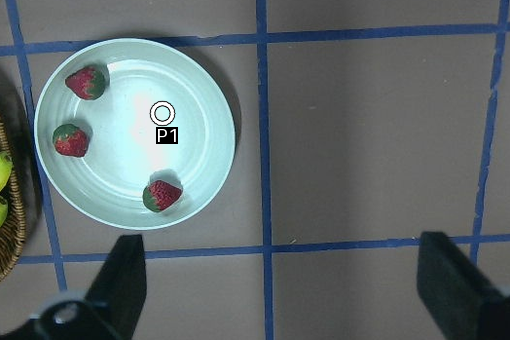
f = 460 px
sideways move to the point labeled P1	Left 10 cm
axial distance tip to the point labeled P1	31 cm
